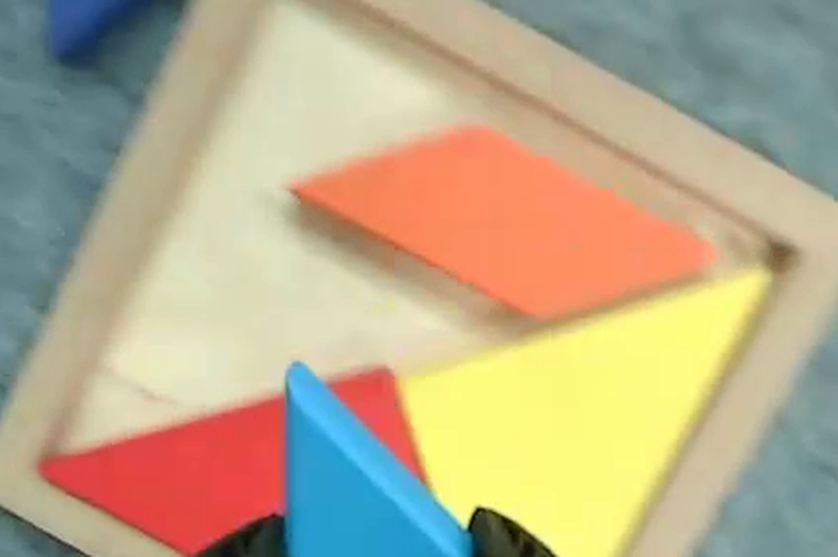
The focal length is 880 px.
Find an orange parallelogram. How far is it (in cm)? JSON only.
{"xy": [507, 218], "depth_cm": 15.4}
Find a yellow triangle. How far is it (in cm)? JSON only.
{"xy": [581, 422], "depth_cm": 15.7}
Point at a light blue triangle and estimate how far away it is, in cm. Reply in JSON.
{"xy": [346, 518], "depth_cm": 11.2}
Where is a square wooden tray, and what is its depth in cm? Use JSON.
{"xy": [152, 159], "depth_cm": 15.8}
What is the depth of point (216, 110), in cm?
16.0
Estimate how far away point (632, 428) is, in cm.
15.7
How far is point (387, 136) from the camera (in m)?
0.159
